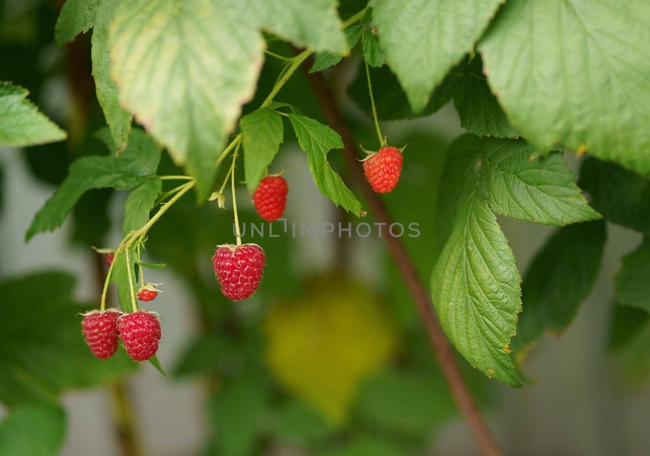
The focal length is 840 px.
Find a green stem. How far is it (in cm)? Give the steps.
Pixel: (372, 97)
Edges: (361, 29), (381, 146)
Size in pixels = √((381 - 361)² + (146 - 29)²) = 119 px
Physical size ≈ 4.7 cm
Distance from the camera = focal length × physical size / size in pixels = 840 × 4.7 / 119 = 33.2 cm
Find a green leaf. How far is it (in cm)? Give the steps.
Pixel: (478, 279)
Edges: (461, 137), (488, 374)
Size in pixels = √((488 - 461)² + (374 - 137)²) = 239 px
Physical size ≈ 9.1 cm
Distance from the camera = focal length × physical size / size in pixels = 840 × 9.1 / 239 = 32.0 cm
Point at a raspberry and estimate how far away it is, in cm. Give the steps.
Pixel: (239, 269)
Edges: (237, 300), (240, 245)
Size in pixels = √((240 - 237)² + (300 - 245)²) = 55 px
Physical size ≈ 2.1 cm
Distance from the camera = focal length × physical size / size in pixels = 840 × 2.1 / 55 = 32.1 cm
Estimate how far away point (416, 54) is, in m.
0.281
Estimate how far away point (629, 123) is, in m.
0.279
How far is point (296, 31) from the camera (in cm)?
27.4
